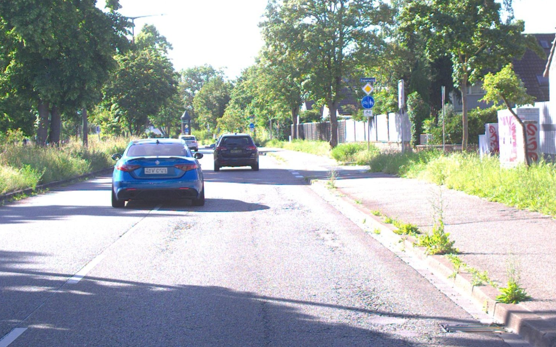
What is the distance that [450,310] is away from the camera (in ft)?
36.9

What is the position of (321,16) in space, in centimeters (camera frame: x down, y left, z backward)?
(-843, -235, -7005)

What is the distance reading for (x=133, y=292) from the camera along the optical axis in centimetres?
1242

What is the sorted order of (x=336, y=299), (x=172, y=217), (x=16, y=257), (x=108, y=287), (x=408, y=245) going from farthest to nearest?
(x=172, y=217)
(x=408, y=245)
(x=16, y=257)
(x=108, y=287)
(x=336, y=299)

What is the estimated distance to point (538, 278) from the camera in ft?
39.8

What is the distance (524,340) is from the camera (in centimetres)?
966

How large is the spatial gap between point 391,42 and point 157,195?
148 feet

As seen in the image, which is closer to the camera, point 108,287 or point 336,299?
point 336,299

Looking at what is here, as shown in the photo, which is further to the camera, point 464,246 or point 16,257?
point 16,257

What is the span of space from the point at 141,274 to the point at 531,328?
5367mm

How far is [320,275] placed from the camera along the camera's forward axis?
13910 millimetres

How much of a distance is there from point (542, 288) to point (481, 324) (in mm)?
1242

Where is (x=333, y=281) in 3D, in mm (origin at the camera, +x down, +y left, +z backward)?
(1099, -569, -13348)

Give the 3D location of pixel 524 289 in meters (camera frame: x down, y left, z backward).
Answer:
(0.95, -2.03, -10.74)

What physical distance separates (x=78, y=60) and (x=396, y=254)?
112 ft

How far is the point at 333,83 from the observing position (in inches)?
2695

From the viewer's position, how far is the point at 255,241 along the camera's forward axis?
59.3 feet

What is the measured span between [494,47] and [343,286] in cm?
2007

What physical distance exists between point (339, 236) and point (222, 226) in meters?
2.50

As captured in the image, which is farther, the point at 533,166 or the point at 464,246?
the point at 533,166

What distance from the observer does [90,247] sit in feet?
56.9

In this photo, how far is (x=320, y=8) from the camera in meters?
70.4

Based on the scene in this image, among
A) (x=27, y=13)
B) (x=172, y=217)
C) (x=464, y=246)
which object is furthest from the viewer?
(x=27, y=13)
